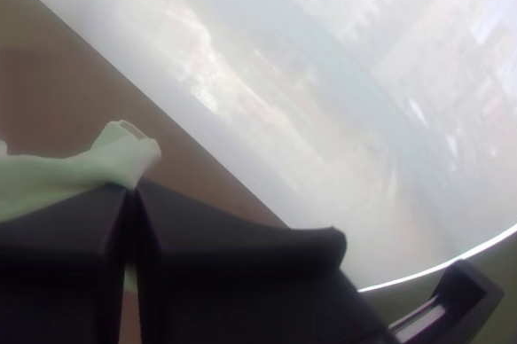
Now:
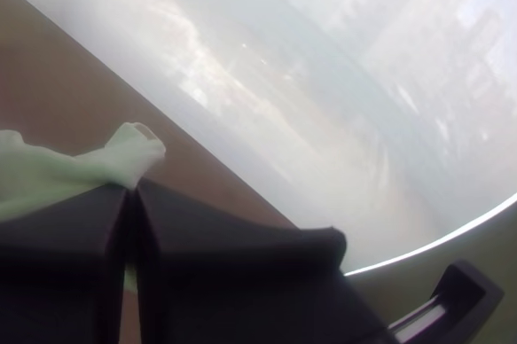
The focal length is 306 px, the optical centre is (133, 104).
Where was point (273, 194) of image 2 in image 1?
[281, 203]
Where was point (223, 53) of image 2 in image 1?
[237, 60]
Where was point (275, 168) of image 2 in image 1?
[284, 176]
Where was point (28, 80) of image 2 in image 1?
[42, 81]
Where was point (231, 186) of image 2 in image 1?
[239, 194]
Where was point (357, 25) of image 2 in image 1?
[371, 36]
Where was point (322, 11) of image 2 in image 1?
[336, 21]
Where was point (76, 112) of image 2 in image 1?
[89, 115]
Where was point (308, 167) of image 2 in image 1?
[317, 176]
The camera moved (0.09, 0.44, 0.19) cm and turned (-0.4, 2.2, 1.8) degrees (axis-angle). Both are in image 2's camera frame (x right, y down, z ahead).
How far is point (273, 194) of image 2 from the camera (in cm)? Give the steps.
In image 1: (281, 203)
Lens distortion: too large to triangulate
Depth ≈ 75.4 cm
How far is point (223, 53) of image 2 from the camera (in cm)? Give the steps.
In image 1: (237, 60)
Lens distortion: small
Without the rotation = (237, 60) rotated by (0.4, -2.2, -1.8) degrees = (223, 55)
Disparity in y = 55 − 53 = 2 px, too small to triangulate
Depth ≈ 64.3 cm
